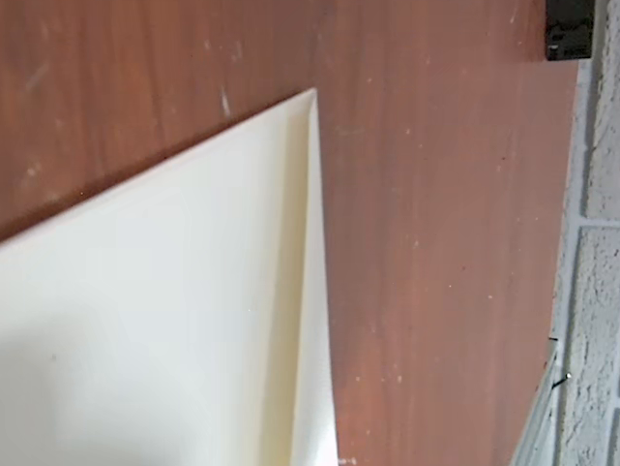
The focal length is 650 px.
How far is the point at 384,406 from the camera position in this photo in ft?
0.678

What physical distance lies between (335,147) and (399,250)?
6.1cm

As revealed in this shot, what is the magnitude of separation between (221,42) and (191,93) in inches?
0.47

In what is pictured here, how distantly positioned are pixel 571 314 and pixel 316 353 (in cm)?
55.9

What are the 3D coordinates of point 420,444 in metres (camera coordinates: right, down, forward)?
(0.040, 0.076, 0.253)

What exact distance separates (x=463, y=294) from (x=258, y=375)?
0.593ft

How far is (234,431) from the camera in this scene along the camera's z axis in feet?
0.393

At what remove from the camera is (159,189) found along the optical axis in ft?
0.313

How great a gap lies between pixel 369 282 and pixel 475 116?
115mm

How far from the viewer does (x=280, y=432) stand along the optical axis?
13.8cm

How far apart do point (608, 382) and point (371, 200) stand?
0.561 metres

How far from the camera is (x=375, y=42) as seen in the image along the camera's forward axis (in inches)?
6.77

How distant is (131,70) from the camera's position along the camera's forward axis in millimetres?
89

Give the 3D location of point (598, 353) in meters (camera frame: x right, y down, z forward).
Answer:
(0.259, 0.108, 0.655)

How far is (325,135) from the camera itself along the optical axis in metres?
0.149

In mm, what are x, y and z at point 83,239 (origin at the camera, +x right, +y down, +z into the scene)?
(-30, 1, 82)

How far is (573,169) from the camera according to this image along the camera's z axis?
623mm

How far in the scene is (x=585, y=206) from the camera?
0.626 m
